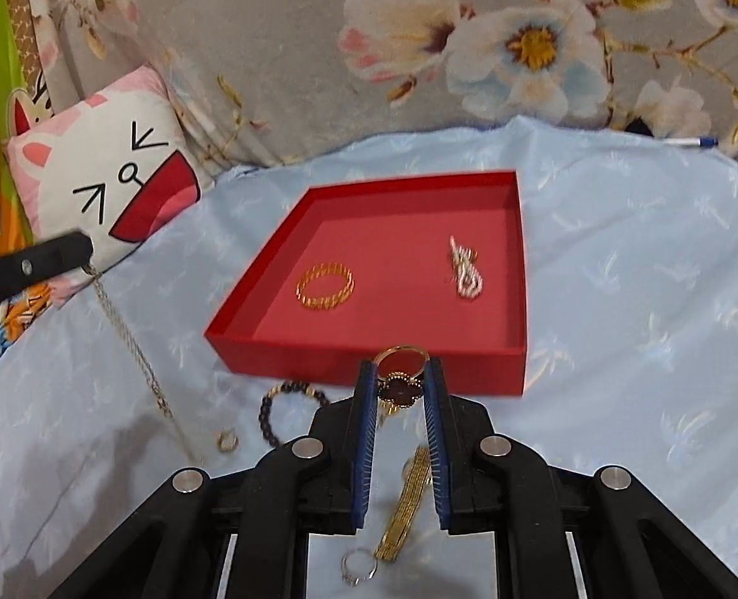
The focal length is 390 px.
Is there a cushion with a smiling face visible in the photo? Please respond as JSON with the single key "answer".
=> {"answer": "yes"}
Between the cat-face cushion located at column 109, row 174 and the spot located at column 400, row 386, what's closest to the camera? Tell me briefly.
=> The spot located at column 400, row 386 is closest.
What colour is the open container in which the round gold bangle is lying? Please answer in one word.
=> Red
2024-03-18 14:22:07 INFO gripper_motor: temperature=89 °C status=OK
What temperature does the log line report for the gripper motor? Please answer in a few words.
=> 89 °C
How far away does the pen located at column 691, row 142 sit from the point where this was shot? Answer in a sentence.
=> The pen located at column 691, row 142 sits about 38.2 centimeters away.
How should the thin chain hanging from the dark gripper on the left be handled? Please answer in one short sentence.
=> It should be lifted slowly and lowered gently so that it does not tangle or snap.
